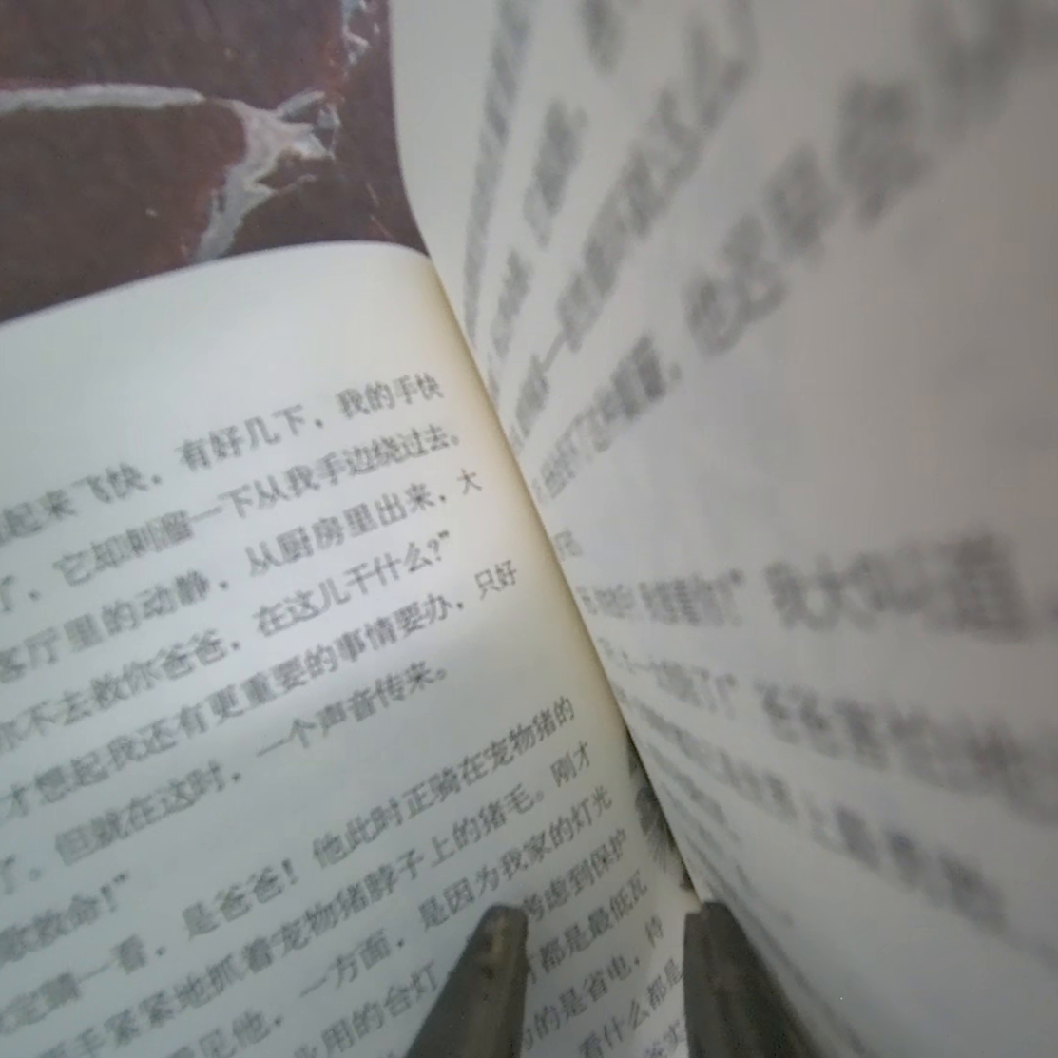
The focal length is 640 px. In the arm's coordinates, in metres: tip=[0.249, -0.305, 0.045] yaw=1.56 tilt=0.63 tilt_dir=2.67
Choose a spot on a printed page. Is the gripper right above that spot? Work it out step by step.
Printed page: at (156, 715)
Spot straight below the gripper: (596, 920)
Error right in the picture ≈ -0.058 m
Error up in the picture ≈ 0.032 m
Picture right, in the arm's axes = (cos(yaw), sin(yaw)) = (cos(1.56), sin(1.56)) = (0.011, 1.000)
Picture up, in the arm's axes = (-sin(yaw), cos(yaw)) = (-1.000, 0.011)
Move = error right × picture right + error up × picture up = -0.058 × (0.011, 1.000) + 0.032 × (-1.000, 0.011) = (-0.033, -0.058) m
Goal = tip + move = (0.249, -0.305) + (-0.033, -0.058) = (0.216, -0.363) m
Distance to move = √((-0.033)² + (-0.058)²) = 0.067 m
Lined up (within 0.02 m)? 0.067 ≥ 0.02, so no
